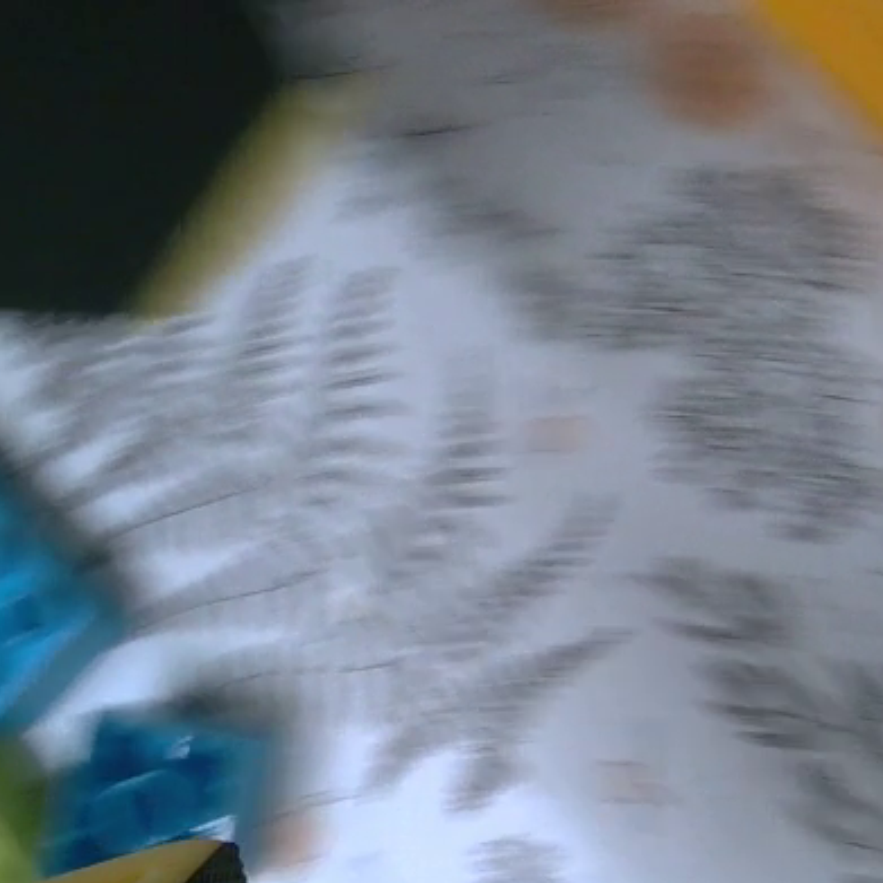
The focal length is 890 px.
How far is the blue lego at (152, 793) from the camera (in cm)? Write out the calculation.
Actual size ≈ 3.9 cm
Endpoints: (53, 793), (263, 793)
Apparent size = 263 − 53 = 210 px
Depth = focal length × actual size ÷ apparent size = 890 × 3.9 ÷ 210 = 16.5 cm
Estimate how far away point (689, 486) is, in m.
0.186
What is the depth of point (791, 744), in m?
0.178
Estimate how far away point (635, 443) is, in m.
0.188
